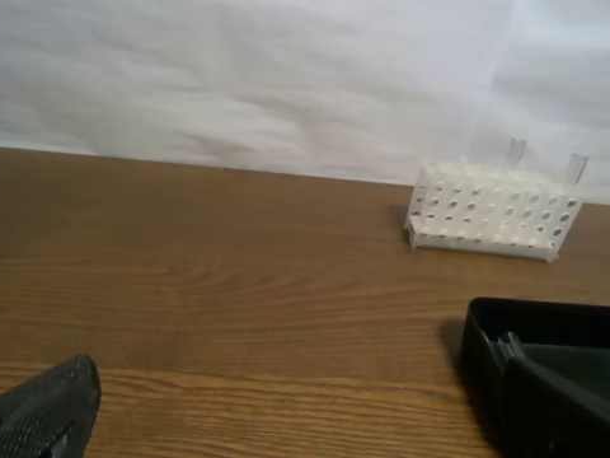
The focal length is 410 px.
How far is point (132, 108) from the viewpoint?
57.8 cm

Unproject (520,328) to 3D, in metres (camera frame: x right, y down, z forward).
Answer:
(0.187, 0.087, 0.358)

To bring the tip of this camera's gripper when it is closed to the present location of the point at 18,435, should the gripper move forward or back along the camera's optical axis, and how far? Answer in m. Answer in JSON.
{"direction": "back", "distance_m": 0.027}

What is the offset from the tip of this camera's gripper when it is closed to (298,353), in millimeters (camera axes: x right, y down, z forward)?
(-4, 63, 231)

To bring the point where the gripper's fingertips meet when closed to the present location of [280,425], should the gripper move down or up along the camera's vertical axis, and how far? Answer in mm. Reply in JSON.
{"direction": "down", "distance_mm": 95}

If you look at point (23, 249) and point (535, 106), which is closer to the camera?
point (23, 249)

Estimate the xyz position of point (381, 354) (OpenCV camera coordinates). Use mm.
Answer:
(63, 103, 338)

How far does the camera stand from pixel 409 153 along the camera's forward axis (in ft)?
2.06

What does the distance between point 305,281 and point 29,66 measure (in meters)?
0.48

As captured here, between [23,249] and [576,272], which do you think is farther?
[576,272]

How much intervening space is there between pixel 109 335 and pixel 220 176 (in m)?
0.32

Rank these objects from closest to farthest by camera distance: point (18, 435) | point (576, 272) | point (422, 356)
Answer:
point (18, 435) < point (422, 356) < point (576, 272)

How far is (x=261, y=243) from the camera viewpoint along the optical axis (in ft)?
1.51

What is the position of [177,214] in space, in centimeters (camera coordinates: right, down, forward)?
(-15.3, -1.7, 49.1)

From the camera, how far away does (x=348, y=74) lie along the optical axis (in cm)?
56.4

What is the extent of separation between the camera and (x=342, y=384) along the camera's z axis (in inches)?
12.05

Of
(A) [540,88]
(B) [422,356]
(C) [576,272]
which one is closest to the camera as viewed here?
(B) [422,356]

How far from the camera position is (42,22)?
0.52 meters

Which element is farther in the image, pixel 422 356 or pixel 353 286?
pixel 353 286

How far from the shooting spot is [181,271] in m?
0.40

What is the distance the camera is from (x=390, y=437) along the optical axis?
0.28 metres

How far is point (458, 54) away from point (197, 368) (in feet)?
1.67

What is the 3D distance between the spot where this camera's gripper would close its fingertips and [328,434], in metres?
0.20

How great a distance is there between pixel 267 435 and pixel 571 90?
2.004 ft

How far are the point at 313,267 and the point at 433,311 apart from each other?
0.13 m

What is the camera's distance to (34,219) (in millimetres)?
446

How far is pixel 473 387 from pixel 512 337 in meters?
0.07
